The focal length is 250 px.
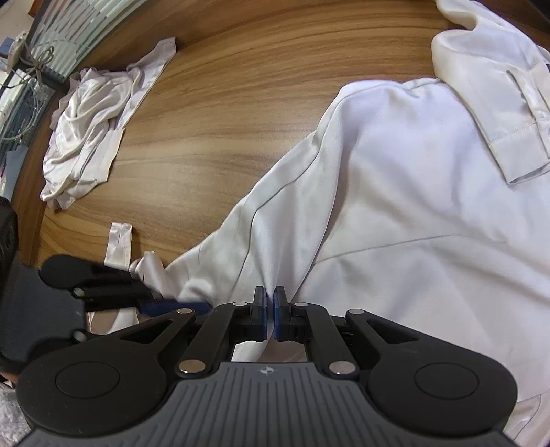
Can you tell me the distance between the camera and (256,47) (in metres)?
0.287

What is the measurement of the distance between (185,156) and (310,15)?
0.873 feet

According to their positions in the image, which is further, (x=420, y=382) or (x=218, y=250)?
(x=218, y=250)

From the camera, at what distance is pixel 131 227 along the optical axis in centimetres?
29.7

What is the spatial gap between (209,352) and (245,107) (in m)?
0.263

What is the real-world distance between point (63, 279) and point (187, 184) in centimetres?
16.8

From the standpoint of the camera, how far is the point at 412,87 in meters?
0.173

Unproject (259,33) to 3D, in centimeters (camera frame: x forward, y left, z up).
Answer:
(29.5, 1.0, 28.7)

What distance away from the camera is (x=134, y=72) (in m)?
0.430

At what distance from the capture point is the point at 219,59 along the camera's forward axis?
0.318m

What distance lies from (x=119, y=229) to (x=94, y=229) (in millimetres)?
109

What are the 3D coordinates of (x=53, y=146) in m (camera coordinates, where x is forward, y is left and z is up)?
(0.500, 0.590, 0.229)

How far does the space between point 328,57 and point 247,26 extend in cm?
19.0

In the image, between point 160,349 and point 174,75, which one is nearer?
point 160,349

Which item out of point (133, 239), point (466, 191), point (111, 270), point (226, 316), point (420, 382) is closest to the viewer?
point (420, 382)

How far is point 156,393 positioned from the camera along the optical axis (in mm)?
46

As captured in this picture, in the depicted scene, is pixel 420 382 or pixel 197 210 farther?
pixel 197 210

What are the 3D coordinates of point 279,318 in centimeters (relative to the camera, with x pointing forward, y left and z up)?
(9.3, -0.5, -3.4)

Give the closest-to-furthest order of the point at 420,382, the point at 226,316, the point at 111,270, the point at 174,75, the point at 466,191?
the point at 420,382
the point at 226,316
the point at 466,191
the point at 111,270
the point at 174,75

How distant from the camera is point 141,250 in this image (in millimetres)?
284

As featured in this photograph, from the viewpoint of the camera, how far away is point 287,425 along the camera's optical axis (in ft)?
0.128

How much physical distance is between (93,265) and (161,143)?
0.212 m

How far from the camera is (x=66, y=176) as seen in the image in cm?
43.3
